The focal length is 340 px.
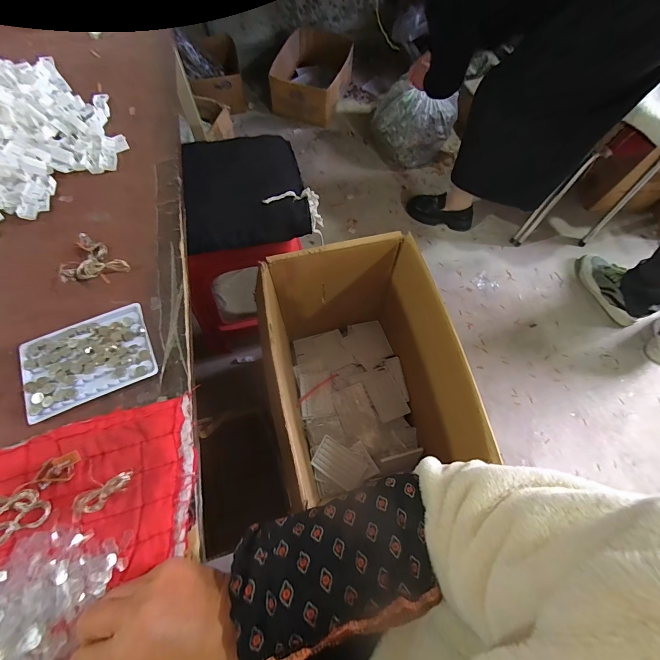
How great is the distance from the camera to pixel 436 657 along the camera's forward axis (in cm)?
31.9

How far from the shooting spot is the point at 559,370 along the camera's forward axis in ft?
3.663

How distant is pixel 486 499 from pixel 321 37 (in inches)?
78.52

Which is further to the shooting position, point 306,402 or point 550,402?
point 550,402

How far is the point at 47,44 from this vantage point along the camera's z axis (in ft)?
1.976

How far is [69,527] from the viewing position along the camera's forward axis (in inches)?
12.08

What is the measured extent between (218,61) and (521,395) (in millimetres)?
1922

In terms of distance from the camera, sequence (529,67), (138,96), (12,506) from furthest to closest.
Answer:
(529,67) > (138,96) > (12,506)

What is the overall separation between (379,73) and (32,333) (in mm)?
2007

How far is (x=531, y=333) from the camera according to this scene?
1171 mm

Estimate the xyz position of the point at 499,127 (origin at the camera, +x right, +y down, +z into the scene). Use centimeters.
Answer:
(50.9, -60.9, 101.4)

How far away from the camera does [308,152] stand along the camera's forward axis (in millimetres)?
1513

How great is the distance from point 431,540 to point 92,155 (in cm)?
63.1

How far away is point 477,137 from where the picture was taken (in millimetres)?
1073

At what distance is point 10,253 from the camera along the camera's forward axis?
43.1 centimetres

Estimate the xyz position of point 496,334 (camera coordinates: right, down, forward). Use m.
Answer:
(0.572, 0.014, 1.163)

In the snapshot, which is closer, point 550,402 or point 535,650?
point 535,650

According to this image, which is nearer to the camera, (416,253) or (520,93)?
(416,253)

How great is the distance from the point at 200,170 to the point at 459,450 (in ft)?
2.496

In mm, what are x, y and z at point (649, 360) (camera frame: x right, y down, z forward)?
(1046, 100, 1106)

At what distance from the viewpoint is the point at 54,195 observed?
466 millimetres

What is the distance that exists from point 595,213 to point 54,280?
1.838 meters

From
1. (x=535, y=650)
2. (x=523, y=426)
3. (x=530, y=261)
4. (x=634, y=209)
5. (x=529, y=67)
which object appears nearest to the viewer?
(x=535, y=650)
